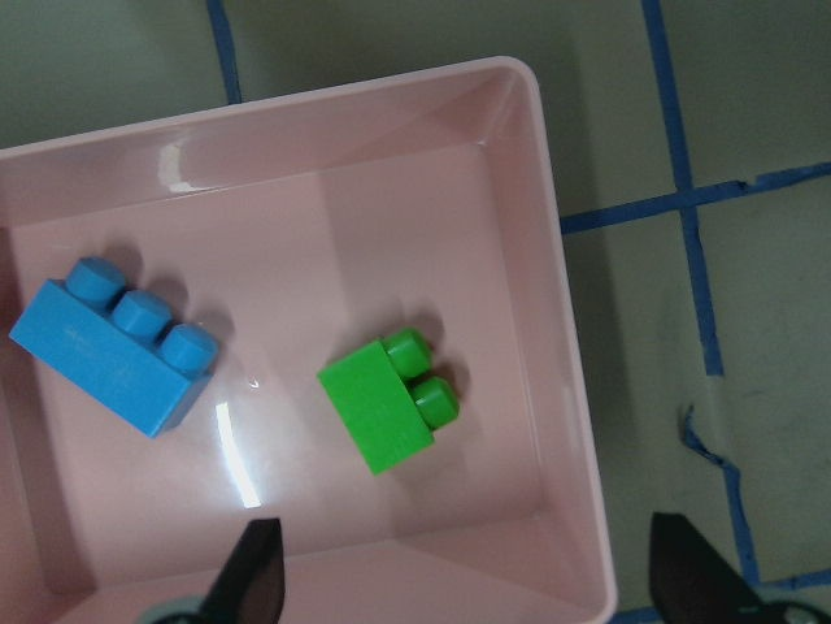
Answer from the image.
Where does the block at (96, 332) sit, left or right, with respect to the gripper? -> Left
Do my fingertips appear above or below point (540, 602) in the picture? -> Above
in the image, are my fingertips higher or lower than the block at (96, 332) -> Lower
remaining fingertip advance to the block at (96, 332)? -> Approximately 15.6 centimeters
